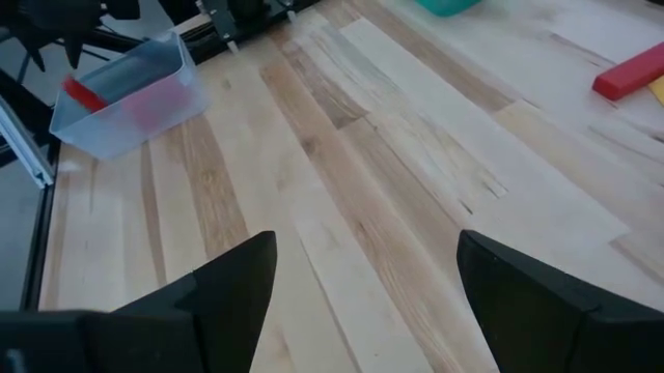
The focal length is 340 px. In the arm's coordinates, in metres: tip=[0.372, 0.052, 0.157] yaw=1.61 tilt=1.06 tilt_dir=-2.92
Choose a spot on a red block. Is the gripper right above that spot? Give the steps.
Red block: pixel (639, 70)
Where the gripper would land: (424, 355)
Error right in the picture ≈ 0.225 m
Error up in the picture ≈ 0.214 m
Picture right, in the arm's axes = (cos(yaw), sin(yaw)) = (cos(1.61), sin(1.61)) = (-0.039, 0.999)
Picture up, in the arm's axes = (-sin(yaw), cos(yaw)) = (-0.999, -0.039)
Move = error right * picture right + error up * picture up = 0.225 * (-0.039, 0.999) + 0.214 * (-0.999, -0.039) = (-0.223, 0.216) m
New position = tip + move = (0.372, 0.052) + (-0.223, 0.216) = (0.149, 0.268) m
Length of the move = sqrt((-0.223)^2 + 0.216^2) = 0.310 m
Lined up (within 0.02 m)? 0.310 >= 0.02, so no
